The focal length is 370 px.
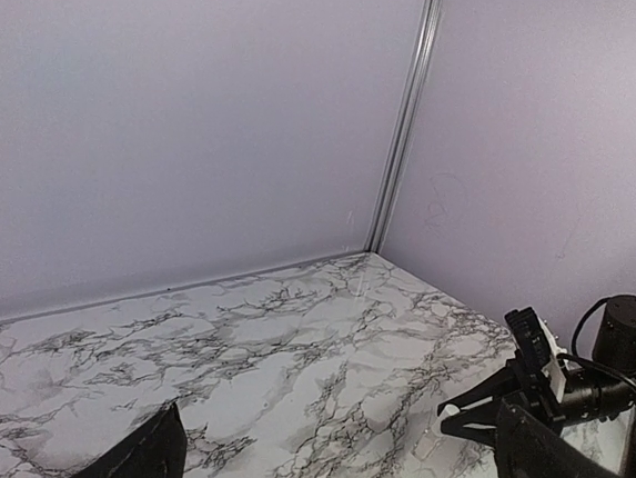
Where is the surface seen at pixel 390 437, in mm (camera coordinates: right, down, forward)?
(85, 239, 403)

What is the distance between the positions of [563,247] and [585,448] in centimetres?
39.8

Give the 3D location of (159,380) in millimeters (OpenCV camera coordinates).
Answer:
(-199, 175, 417)

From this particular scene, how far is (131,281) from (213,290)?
0.15m

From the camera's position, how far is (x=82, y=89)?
0.42 metres

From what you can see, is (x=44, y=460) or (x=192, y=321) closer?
(x=44, y=460)

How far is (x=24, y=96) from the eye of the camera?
0.37 metres

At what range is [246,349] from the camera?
1.677ft

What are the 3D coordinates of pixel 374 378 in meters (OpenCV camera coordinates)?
(0.079, 0.197, 0.502)

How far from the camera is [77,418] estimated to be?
0.33 metres

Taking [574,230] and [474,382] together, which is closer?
[474,382]

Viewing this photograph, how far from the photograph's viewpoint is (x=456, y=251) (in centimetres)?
82.7

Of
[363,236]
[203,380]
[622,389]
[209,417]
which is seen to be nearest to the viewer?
[622,389]

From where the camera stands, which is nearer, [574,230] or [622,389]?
[622,389]

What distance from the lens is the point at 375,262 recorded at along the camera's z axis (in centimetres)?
88.6

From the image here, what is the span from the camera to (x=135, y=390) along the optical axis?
0.39 m

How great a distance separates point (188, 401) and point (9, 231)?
0.35 m

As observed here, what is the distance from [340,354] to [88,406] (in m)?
0.36

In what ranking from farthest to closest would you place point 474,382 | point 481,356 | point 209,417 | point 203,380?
point 481,356 > point 474,382 > point 203,380 > point 209,417

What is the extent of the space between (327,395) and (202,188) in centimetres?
38.7

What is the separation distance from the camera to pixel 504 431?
88mm

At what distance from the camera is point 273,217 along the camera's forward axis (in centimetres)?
74.2

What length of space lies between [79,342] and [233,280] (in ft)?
1.02
